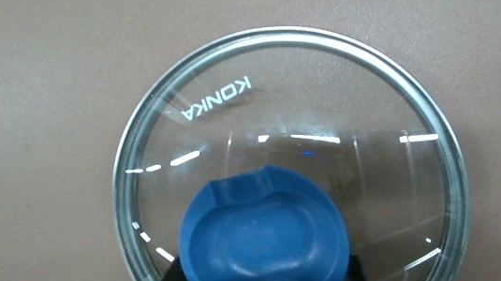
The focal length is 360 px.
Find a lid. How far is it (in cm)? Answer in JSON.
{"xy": [308, 101], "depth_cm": 17.5}
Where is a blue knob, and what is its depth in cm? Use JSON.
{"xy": [264, 241], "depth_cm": 13.0}
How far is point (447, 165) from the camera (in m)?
0.167
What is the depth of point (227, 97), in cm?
17.9
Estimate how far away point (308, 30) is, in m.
0.172
